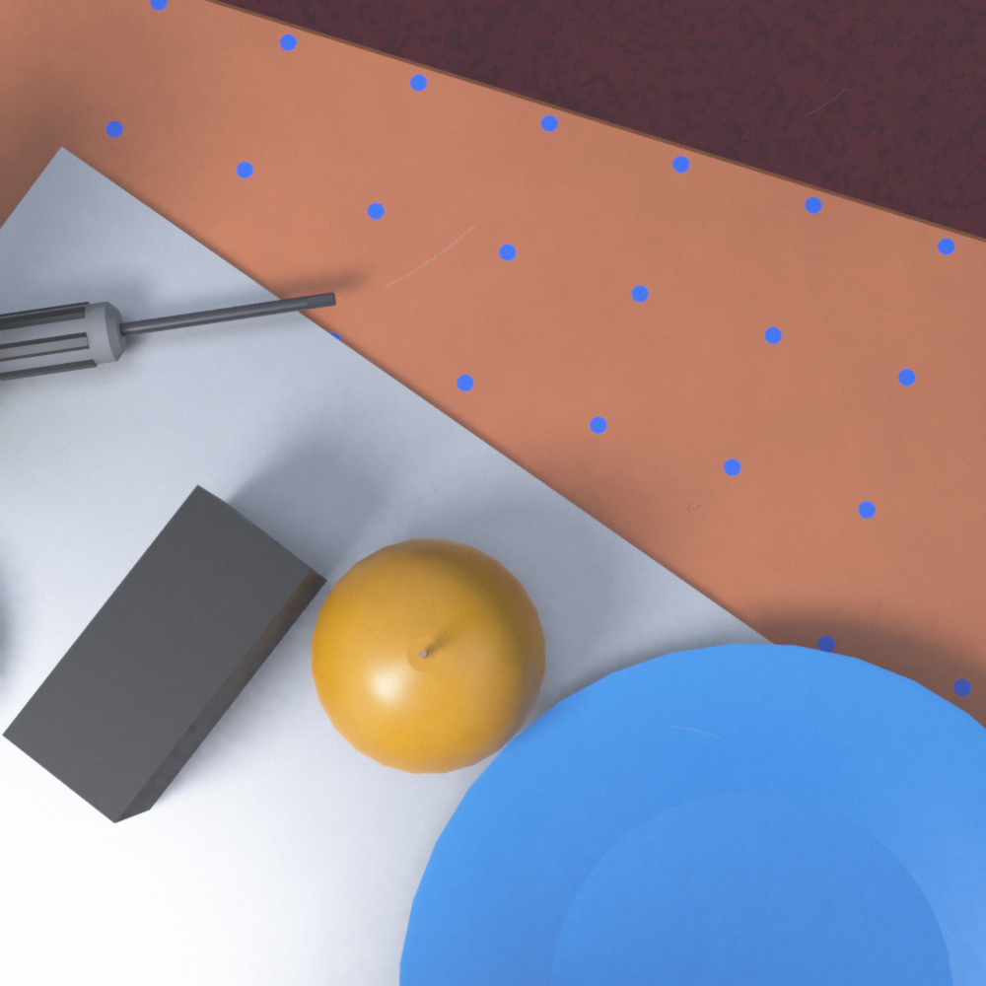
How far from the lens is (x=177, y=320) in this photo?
25.44 inches

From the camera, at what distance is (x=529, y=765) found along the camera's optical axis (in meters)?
0.625

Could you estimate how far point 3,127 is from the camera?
2.198 feet

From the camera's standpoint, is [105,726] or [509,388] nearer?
[105,726]

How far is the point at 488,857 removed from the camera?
2.051 feet

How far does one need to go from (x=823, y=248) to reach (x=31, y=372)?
284 millimetres

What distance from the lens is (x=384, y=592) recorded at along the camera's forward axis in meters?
0.585

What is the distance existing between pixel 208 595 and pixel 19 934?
0.486ft

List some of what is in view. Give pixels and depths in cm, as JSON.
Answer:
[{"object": "block", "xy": [164, 658], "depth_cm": 59.0}]

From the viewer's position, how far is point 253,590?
23.29 inches

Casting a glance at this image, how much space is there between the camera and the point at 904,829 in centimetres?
63.5

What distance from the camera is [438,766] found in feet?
1.950

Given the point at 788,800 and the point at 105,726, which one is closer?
the point at 105,726

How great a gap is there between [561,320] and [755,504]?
0.095 meters

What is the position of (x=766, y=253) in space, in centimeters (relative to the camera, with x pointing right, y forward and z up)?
(9.8, 66.4, 8.6)

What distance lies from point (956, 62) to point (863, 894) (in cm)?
88.3

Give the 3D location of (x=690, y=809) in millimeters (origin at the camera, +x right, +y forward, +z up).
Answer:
(68, 639, -109)
